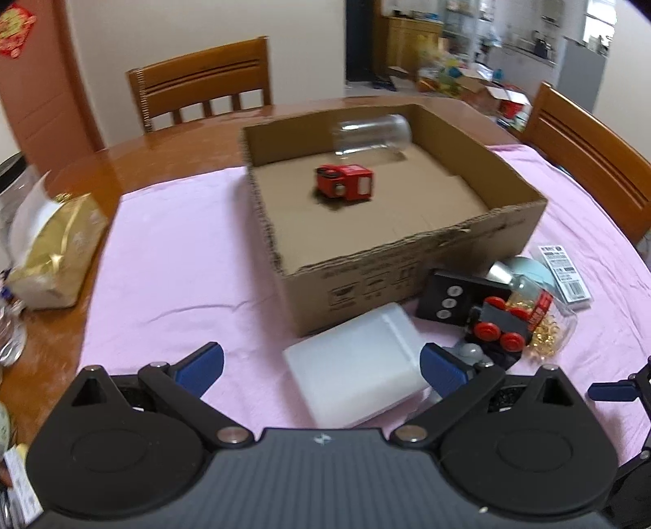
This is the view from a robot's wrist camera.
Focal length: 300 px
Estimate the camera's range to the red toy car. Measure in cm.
29.0 cm

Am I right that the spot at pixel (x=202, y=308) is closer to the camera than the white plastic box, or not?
no

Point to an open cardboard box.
(x=406, y=261)

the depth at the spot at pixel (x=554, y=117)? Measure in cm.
45.2 cm

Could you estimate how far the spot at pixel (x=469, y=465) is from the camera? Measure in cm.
4.3 cm

